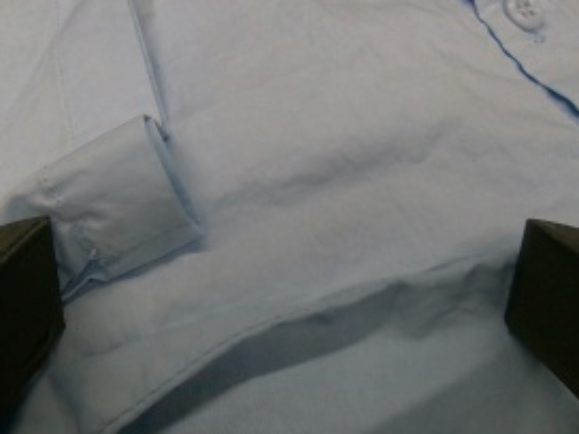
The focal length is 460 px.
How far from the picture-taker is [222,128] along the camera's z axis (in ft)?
0.437

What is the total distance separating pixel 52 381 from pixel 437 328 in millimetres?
79

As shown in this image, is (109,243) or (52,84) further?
(52,84)

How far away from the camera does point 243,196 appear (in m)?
0.118

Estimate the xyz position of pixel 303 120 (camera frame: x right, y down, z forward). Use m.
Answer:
(0.004, -0.029, 0.137)

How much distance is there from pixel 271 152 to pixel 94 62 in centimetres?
7.8

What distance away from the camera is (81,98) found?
0.143 m

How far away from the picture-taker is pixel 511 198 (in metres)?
0.125

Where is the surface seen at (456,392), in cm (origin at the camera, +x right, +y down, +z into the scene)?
(3.2, 3.4, 9.4)

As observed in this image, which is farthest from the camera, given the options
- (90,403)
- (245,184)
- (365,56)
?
(365,56)

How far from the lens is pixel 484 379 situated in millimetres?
96

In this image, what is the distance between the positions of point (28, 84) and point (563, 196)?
0.550 ft

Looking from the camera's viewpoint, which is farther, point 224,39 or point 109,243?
point 224,39

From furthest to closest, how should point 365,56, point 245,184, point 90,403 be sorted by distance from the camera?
point 365,56 → point 245,184 → point 90,403

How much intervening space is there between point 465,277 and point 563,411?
0.030 metres

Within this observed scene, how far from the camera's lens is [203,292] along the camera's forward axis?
0.099 m

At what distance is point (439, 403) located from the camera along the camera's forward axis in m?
0.093

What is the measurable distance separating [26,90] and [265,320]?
0.119 m

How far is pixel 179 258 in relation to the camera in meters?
0.106

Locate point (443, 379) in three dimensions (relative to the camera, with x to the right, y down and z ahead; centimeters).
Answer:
(3.0, 3.2, 9.5)

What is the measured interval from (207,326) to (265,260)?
20 mm

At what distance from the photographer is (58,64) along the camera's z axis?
154 millimetres

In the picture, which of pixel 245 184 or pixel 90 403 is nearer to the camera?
pixel 90 403
